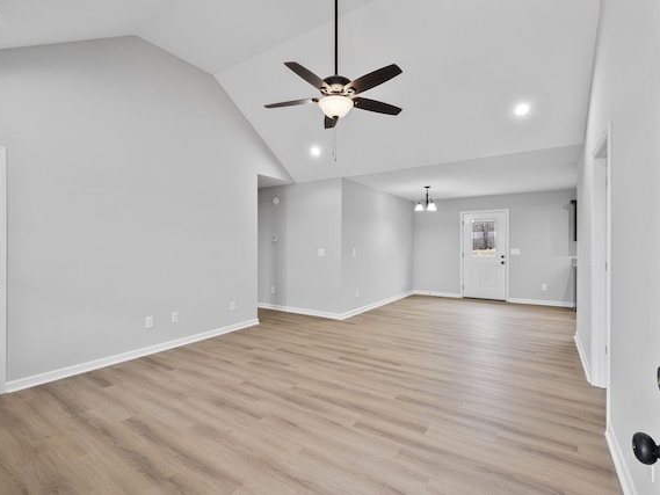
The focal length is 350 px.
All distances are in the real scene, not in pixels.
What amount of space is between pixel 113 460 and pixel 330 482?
1.33 meters

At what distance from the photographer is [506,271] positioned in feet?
25.4

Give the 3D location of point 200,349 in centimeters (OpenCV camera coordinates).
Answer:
(-159, 125, 423)

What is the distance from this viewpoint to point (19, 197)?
309 cm

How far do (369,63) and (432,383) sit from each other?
3.34m

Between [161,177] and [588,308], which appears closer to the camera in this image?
[588,308]

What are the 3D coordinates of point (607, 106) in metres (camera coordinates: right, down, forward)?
(1.84, -0.94, 2.32)

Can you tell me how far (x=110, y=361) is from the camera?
3711 mm

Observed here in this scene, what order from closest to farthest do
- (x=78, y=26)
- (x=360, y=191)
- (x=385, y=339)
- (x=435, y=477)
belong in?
(x=435, y=477)
(x=78, y=26)
(x=385, y=339)
(x=360, y=191)

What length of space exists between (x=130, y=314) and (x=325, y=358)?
2262mm

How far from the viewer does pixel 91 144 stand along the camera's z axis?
3.57 metres

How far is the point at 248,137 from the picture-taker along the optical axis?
534 centimetres

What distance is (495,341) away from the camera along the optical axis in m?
4.63

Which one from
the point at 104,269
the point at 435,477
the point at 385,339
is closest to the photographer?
the point at 435,477

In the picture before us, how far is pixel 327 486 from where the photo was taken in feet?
6.15

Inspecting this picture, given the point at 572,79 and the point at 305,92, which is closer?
the point at 572,79

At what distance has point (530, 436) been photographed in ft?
7.70

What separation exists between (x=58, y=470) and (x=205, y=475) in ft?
2.87

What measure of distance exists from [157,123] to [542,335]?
228 inches

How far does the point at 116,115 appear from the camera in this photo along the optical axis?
3777mm

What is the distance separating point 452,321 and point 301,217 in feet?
10.5

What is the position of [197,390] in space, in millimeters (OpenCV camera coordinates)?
(-1179, 1270, 3082)

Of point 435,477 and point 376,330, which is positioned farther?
point 376,330
